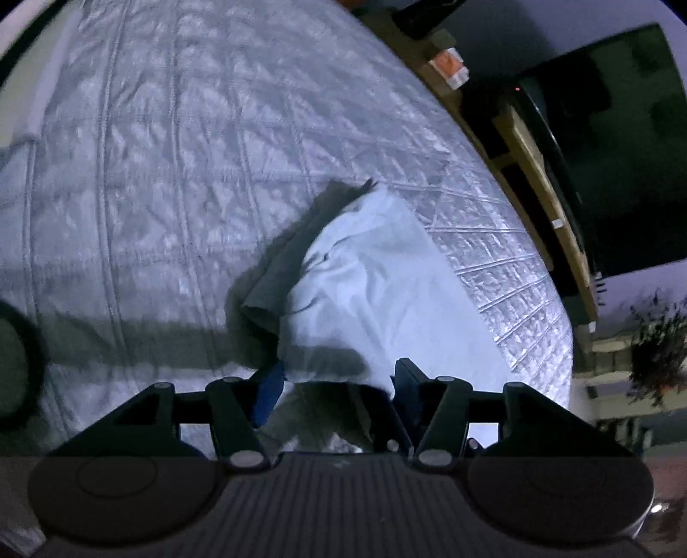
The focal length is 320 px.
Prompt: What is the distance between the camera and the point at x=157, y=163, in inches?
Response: Roughly 5.9 inches

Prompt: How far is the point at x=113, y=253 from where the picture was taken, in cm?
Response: Roughly 12.7 centimeters

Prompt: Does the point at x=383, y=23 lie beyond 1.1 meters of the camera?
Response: No

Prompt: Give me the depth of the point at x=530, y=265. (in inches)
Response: Roughly 20.4 inches

